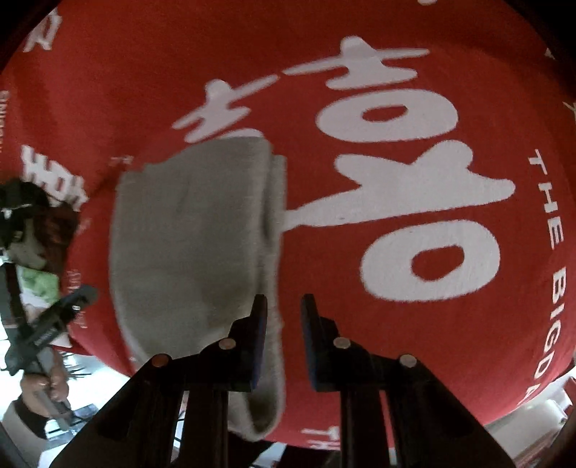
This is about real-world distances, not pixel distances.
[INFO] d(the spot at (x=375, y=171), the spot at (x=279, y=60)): 0.172 m
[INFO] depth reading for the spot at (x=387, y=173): 0.189 m
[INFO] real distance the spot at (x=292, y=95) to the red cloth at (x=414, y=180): 0.177 m
